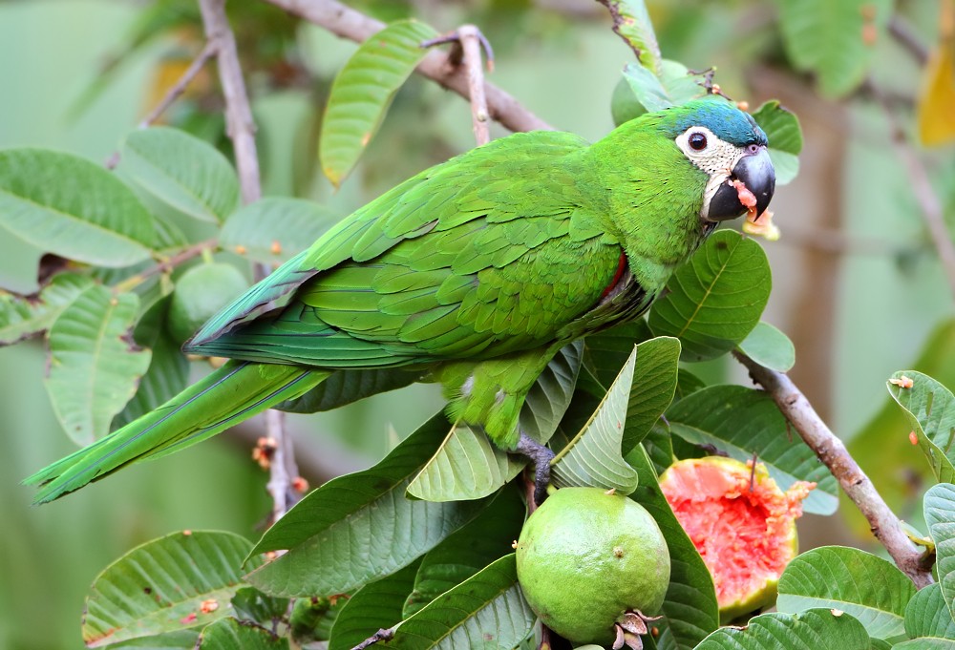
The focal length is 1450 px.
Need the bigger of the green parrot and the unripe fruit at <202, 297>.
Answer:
It's the green parrot.
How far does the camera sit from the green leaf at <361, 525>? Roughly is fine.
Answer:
I'd say 517mm.
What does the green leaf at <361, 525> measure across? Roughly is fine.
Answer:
Best guess: 39mm.
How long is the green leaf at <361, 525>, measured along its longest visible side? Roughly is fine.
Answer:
Best guess, 88mm.
